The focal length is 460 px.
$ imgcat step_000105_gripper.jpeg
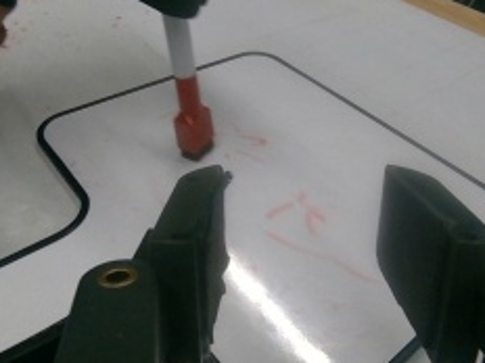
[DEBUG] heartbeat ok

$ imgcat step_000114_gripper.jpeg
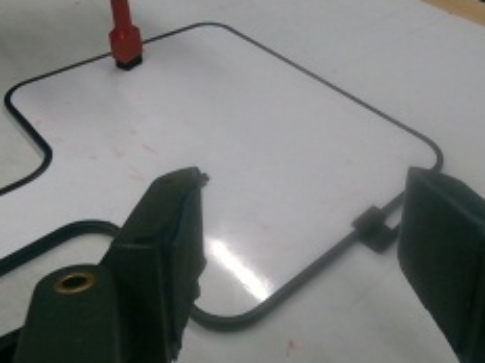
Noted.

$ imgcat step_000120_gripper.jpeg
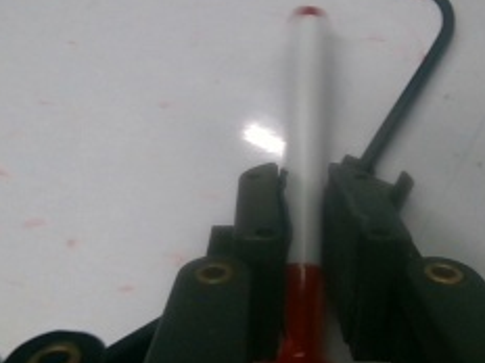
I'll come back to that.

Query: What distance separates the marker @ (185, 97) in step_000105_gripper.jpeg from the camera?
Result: The marker @ (185, 97) in step_000105_gripper.jpeg sits about 20.1 cm away.
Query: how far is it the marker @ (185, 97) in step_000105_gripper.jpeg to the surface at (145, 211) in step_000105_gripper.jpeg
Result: Roughly 5.3 cm.
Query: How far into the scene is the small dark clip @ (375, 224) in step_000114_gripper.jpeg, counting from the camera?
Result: Looks like 19.7 cm.
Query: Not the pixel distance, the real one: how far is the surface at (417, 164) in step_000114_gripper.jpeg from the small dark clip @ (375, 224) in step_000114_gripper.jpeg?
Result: 5.2 cm
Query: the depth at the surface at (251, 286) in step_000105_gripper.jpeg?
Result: Roughly 17.1 cm from the viewpoint.
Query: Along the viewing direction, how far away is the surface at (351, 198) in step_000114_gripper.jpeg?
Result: It's about 20.9 cm away.
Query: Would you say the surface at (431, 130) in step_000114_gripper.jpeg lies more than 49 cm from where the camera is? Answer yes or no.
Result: No
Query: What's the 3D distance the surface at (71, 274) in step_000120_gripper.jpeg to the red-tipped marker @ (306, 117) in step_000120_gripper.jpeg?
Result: About 7.6 cm, straight-line.
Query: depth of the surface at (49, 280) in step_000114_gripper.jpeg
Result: Approximately 7.3 cm.
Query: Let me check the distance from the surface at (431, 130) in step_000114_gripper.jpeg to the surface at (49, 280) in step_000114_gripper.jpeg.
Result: Approximately 23.4 cm.
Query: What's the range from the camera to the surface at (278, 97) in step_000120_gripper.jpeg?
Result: That's 13.4 cm.
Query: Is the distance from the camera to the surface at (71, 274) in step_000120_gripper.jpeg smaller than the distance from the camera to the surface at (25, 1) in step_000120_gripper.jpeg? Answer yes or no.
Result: Yes
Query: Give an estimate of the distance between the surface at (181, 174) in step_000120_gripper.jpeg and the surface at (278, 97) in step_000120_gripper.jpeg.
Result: Roughly 3.7 cm in a straight line.
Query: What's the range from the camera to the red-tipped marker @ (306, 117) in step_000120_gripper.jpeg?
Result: The red-tipped marker @ (306, 117) in step_000120_gripper.jpeg sits about 11.1 cm away.
